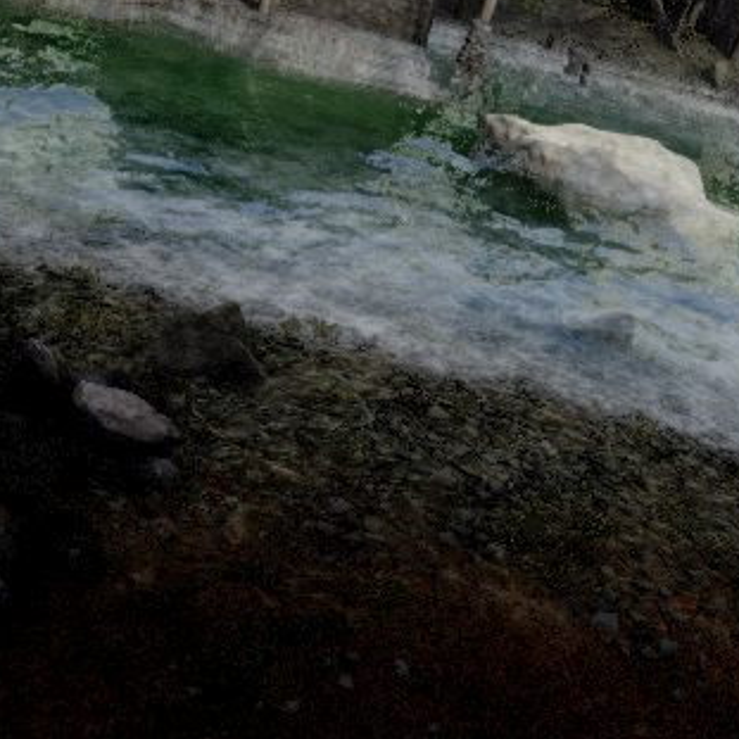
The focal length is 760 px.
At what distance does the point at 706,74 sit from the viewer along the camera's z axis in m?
30.5

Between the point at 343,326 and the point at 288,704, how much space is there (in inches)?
256

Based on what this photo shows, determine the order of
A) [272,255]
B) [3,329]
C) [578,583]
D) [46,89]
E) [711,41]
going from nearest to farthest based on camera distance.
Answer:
[578,583]
[3,329]
[272,255]
[46,89]
[711,41]

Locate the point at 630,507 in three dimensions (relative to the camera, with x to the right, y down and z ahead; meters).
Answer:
(2.58, 1.36, 7.42)

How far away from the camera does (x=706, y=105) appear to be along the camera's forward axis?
1134 inches

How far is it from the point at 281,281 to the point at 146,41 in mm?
14625

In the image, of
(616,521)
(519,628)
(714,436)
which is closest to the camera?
(519,628)

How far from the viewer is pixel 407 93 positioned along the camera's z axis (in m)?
23.7

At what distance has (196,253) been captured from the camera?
460 inches

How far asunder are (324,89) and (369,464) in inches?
705

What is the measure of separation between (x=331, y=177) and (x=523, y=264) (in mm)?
4839

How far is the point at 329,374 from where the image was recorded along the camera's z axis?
28.7ft

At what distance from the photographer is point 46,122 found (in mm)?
15747

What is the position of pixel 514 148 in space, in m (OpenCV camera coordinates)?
(3.48, -5.27, 18.02)

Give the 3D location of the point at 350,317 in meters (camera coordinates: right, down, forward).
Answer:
(-0.25, -0.73, 10.69)

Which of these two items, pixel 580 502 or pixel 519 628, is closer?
pixel 519 628

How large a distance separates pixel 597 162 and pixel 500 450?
39.8ft

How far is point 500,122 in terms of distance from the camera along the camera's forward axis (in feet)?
61.9

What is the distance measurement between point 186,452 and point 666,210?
1465cm

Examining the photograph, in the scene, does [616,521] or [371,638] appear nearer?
[371,638]

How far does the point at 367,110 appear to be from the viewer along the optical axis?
70.9 feet

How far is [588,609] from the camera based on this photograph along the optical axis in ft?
18.6

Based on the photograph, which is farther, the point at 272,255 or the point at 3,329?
the point at 272,255
